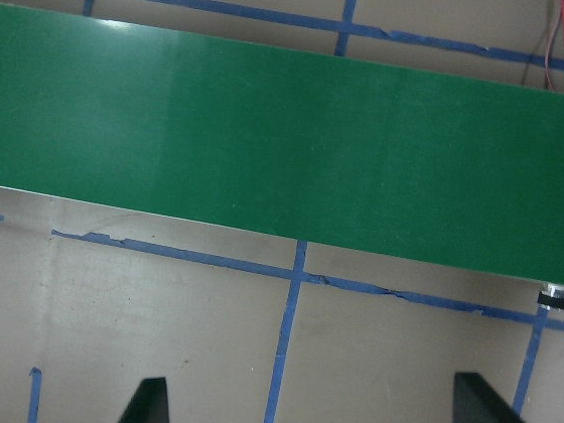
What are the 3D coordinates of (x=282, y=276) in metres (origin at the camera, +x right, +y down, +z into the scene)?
(0.000, 0.063, 0.454)

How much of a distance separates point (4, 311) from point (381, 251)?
386 millimetres

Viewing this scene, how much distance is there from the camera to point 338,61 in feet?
1.186

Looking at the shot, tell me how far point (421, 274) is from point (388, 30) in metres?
0.228

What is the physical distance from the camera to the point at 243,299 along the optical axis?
1.507 feet

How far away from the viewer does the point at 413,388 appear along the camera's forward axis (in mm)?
460

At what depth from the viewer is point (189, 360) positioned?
0.470 m

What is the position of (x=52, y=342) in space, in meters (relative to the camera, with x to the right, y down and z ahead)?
(-0.236, 0.136, 0.476)

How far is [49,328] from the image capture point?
0.474 meters

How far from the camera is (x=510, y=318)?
44.6cm

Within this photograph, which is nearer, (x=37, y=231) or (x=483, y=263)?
(x=483, y=263)

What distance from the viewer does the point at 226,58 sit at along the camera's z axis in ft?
1.201

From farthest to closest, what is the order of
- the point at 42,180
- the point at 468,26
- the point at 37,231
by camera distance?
the point at 37,231, the point at 468,26, the point at 42,180

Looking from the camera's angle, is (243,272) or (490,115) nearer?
(490,115)

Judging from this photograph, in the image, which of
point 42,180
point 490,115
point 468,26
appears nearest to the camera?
point 490,115

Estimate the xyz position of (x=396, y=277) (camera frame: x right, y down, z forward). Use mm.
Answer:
(110, 63, 448)

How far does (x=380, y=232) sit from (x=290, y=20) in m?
0.210

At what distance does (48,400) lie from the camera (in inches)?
19.05

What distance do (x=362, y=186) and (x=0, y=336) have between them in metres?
0.401

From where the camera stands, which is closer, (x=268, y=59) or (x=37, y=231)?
(x=268, y=59)

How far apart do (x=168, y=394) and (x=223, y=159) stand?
0.853 ft

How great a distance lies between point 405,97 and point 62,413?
1.510ft

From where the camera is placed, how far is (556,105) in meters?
0.356
